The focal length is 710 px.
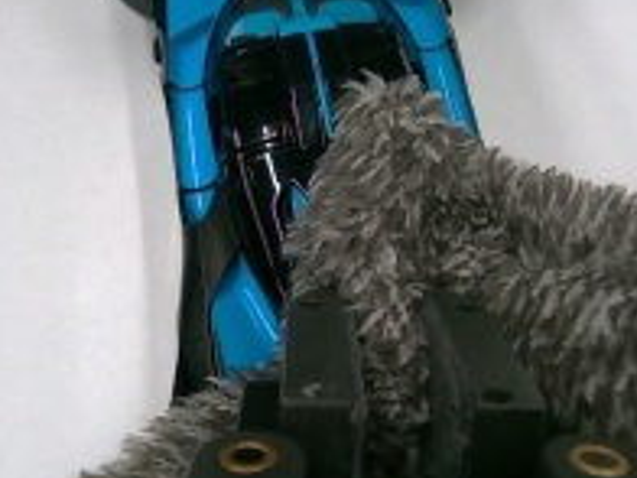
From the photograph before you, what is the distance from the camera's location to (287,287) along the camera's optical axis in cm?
11.5

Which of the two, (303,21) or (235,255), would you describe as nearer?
(235,255)

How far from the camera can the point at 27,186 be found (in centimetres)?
17.3

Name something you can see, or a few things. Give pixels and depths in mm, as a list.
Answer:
- car (258, 50): 154 mm
- cloth (628, 294): 97 mm

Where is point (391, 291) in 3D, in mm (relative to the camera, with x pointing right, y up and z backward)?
(10, -7, -97)

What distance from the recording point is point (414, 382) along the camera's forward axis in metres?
0.091

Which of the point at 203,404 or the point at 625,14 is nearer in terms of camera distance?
the point at 203,404

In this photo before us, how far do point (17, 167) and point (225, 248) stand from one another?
83 millimetres

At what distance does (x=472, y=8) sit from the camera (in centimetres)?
19.1

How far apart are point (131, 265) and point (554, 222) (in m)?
0.093

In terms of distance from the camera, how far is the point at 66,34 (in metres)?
0.196

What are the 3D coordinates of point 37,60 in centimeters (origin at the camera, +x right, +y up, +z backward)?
(-7.5, 4.8, -19.2)

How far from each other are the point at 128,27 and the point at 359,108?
0.099 metres

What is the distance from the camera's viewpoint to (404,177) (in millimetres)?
110

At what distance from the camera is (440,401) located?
8.3 centimetres

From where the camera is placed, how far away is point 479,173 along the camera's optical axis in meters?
0.117

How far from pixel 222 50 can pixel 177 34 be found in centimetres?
1.2

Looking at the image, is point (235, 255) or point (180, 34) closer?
point (235, 255)
